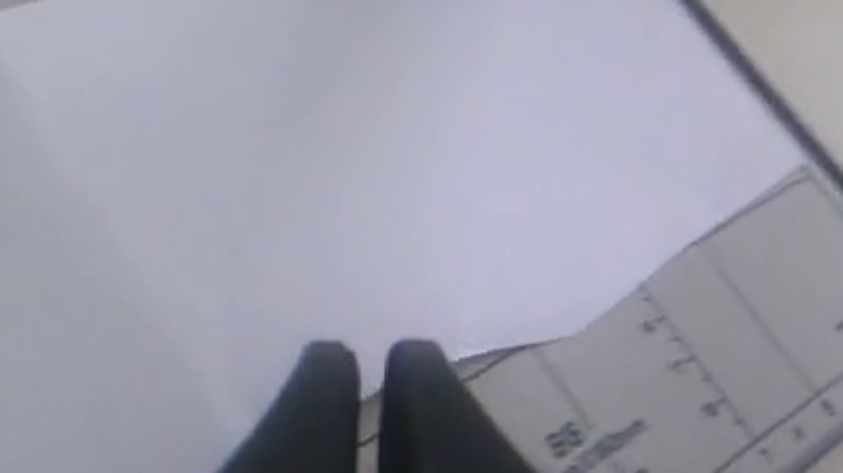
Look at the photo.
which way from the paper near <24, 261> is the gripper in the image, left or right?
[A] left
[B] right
B
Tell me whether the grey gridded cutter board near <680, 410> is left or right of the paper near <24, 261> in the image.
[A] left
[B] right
B
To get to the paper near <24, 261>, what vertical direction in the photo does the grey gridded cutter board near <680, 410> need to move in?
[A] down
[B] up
B
